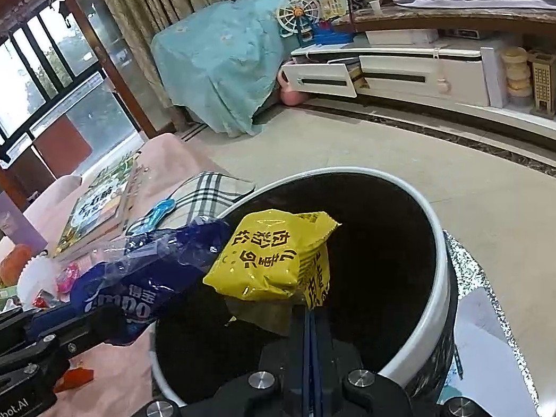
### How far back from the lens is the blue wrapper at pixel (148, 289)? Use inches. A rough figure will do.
6

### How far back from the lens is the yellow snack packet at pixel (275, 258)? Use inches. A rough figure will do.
5

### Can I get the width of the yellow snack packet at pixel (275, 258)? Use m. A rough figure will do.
0.05

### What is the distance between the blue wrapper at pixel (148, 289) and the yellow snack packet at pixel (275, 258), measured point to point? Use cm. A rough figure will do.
8

